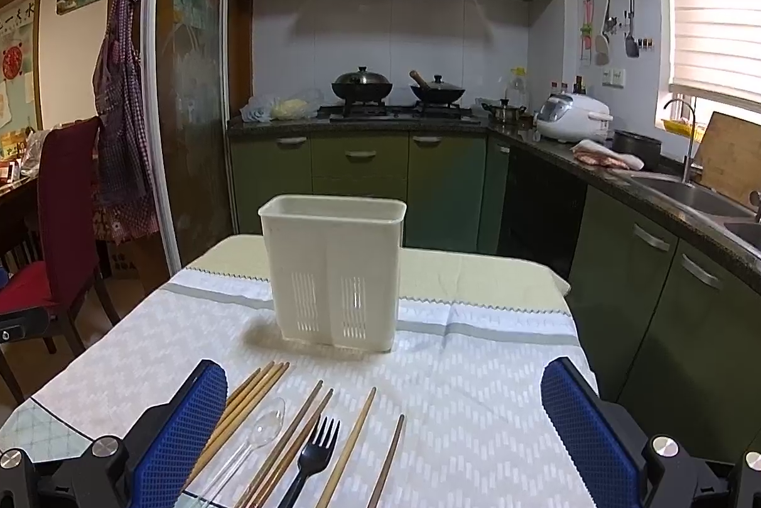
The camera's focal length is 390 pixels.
width across the holder: 13.6cm
farther from camera (the holder vs the black fork): the holder
